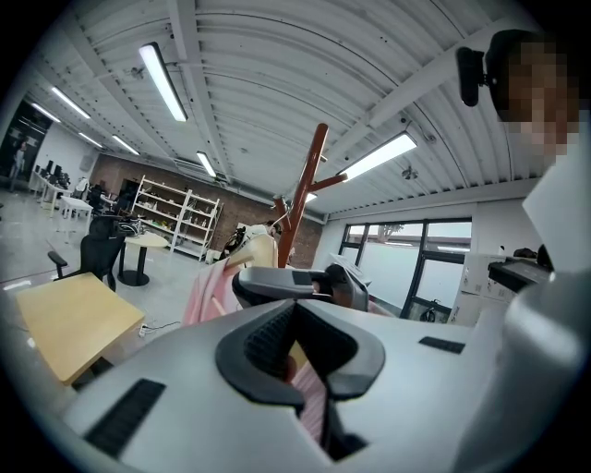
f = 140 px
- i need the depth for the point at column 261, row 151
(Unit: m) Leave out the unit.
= 2.49
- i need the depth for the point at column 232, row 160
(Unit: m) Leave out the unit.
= 3.16
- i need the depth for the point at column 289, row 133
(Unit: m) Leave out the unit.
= 1.83
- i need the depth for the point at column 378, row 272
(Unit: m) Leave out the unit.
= 3.19
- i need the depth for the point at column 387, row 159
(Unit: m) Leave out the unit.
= 1.25
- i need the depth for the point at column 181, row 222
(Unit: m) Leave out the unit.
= 3.66
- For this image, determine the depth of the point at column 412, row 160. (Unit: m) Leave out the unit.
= 1.48
